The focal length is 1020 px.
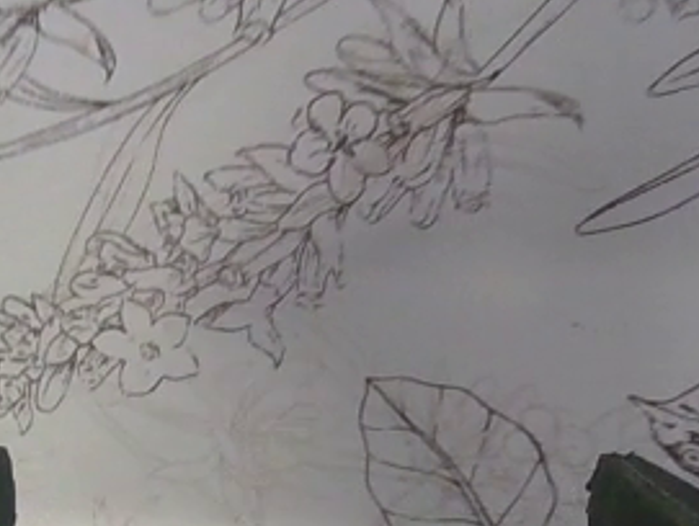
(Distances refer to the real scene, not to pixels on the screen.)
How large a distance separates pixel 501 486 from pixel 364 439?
28mm

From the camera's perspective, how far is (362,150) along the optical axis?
20.4 cm

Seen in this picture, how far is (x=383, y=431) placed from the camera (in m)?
0.20

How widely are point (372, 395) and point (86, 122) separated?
8.4 cm

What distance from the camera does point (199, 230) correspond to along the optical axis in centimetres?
20.8

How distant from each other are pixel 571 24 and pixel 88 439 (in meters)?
0.13

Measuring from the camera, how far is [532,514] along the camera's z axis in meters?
0.19

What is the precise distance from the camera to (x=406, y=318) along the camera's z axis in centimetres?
19.8

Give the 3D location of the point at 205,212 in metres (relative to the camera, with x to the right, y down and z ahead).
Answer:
(-0.030, -0.010, 0.209)

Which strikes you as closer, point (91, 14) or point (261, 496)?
point (261, 496)

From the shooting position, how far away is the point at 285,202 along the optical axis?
8.10 inches

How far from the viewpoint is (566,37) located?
20.0 cm

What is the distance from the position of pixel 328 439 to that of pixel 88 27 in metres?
0.10

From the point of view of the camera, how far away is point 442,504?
0.626 ft

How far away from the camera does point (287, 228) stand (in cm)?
20.5

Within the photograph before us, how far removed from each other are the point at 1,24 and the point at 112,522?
0.363 feet

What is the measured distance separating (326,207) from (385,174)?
1.3 centimetres

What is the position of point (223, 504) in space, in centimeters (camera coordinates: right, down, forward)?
(-2.5, 4.8, 19.9)

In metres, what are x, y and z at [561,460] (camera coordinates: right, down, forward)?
(0.039, 0.037, 0.188)

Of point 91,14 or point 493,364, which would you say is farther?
point 91,14
